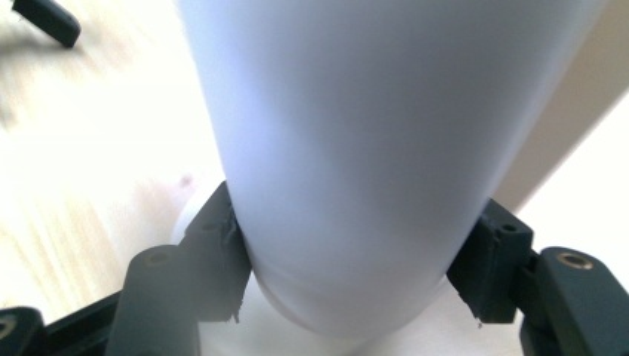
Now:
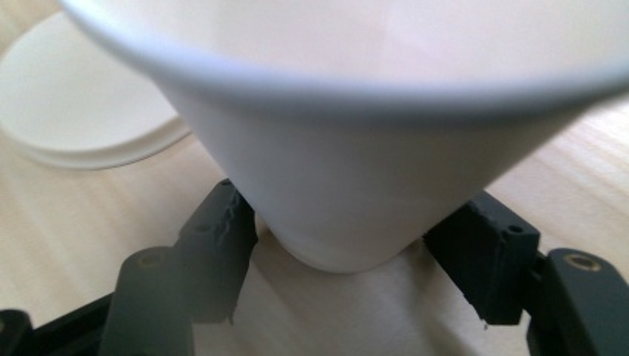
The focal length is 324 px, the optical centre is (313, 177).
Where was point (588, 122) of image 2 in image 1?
out of view
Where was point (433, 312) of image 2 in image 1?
out of view
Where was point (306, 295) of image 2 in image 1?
out of view
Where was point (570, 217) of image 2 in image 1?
out of view
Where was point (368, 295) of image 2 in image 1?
out of view
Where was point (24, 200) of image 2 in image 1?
out of view
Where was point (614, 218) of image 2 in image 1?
out of view
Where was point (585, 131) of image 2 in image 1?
out of view
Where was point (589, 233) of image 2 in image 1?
out of view
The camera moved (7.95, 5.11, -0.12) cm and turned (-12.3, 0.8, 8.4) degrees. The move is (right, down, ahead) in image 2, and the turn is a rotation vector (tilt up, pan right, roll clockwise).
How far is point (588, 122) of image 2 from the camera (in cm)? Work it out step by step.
Match in image 1: out of view, so can't triangulate
Depth ≈ 13.9 cm
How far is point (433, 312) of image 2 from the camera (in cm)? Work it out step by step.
Match in image 1: out of view, so can't triangulate
Depth ≈ 10.3 cm
